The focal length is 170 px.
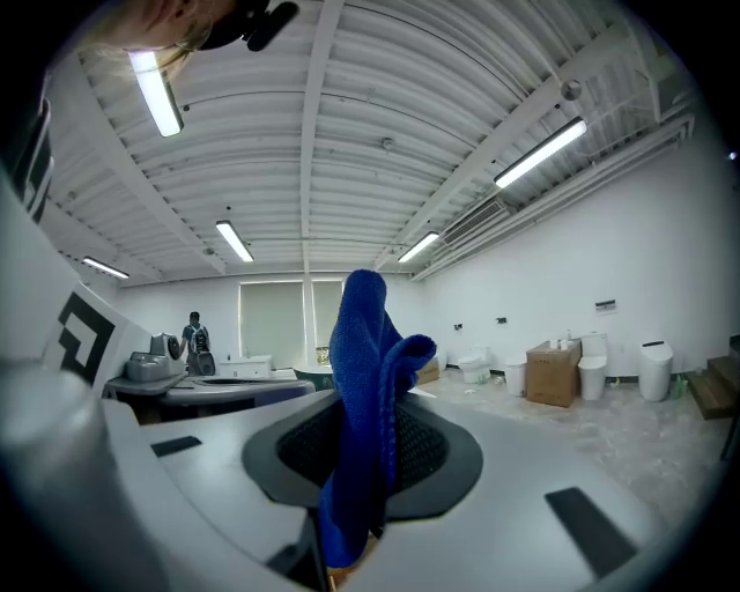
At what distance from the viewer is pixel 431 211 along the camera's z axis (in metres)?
2.18

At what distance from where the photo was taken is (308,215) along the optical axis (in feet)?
6.86

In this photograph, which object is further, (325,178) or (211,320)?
(211,320)

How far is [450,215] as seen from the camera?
2.54m

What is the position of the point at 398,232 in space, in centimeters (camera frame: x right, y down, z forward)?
(53.5, -134.9, 302.2)

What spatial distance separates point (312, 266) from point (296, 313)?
3.712 feet

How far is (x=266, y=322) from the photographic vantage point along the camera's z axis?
3560 millimetres

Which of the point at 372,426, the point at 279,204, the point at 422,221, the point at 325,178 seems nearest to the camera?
the point at 372,426

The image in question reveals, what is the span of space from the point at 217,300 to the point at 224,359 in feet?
4.19

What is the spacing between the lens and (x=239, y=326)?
3.29 meters

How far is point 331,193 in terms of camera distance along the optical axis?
1935 mm

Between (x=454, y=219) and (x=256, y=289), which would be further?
(x=256, y=289)

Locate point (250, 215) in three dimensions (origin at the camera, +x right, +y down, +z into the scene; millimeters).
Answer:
(-1626, -1260, 1980)

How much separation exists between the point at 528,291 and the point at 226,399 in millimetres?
3410

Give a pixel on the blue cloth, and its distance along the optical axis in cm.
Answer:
(364, 383), 8.4 cm

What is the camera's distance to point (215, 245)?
7.762 feet

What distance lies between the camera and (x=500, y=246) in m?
2.62

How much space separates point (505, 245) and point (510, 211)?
25.98 inches
